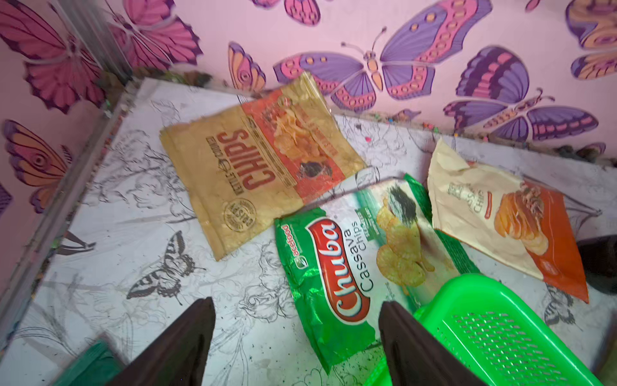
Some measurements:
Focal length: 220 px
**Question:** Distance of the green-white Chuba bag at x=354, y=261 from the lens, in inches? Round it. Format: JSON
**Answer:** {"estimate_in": 13}

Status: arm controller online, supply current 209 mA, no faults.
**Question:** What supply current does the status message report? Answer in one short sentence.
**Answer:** The reported supply current is 209 mA.

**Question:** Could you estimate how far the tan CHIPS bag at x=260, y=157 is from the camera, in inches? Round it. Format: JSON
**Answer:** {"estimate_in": 14}

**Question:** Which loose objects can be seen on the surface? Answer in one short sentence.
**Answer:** There are three snack bags, a bright green plastic basket, a dark green object and a black object at the right edge.

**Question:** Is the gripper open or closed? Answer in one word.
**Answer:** Open

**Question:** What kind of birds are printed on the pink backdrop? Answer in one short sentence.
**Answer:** The pink backdrop is printed with butterflies, not birds.

